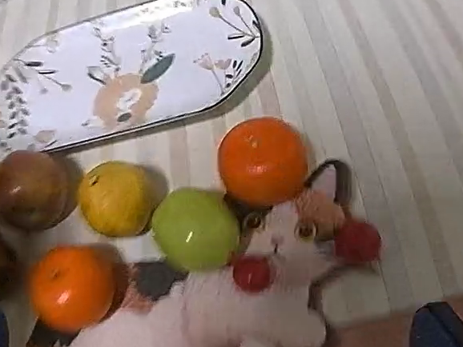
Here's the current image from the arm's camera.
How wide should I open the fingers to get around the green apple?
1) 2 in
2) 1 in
1
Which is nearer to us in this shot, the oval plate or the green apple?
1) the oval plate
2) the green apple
2
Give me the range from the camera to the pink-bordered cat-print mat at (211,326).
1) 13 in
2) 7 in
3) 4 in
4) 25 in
1
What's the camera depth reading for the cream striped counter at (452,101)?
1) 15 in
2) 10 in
1
